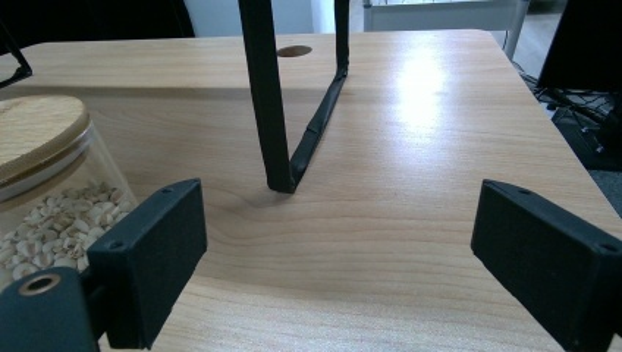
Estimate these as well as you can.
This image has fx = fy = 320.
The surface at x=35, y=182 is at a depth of 104 millimeters.
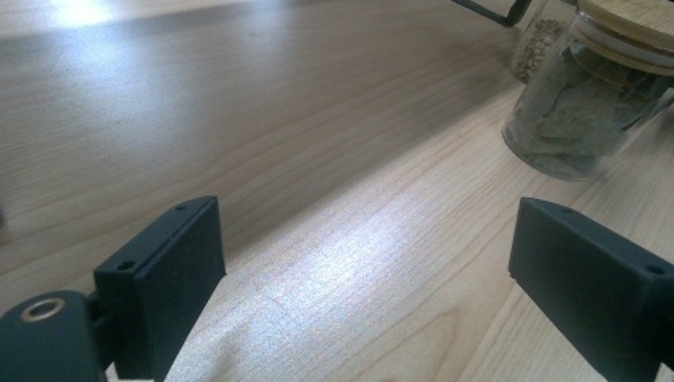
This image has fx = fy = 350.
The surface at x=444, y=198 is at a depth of 181 millimeters.
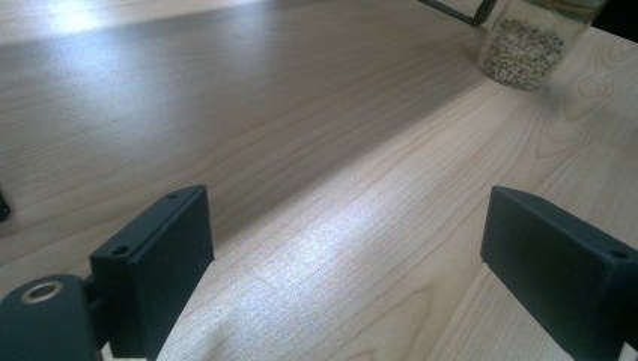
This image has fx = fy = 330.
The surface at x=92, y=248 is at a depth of 134 millimeters.
